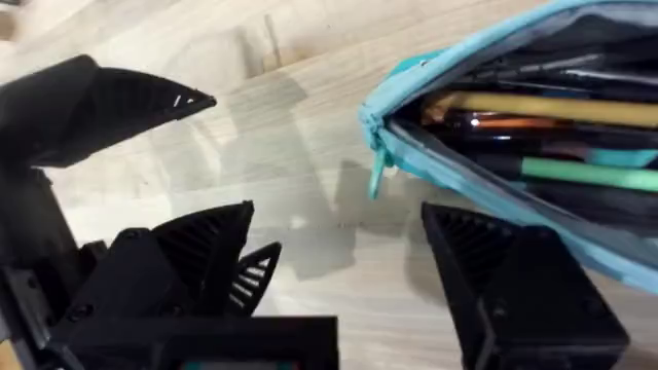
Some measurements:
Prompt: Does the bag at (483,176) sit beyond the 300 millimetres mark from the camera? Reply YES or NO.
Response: NO

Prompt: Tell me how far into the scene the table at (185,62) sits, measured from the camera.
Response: 372 millimetres

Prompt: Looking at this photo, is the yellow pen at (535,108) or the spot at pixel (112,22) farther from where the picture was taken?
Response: The spot at pixel (112,22)

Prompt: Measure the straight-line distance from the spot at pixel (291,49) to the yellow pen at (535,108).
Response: 195 millimetres

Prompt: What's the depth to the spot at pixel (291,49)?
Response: 311 millimetres

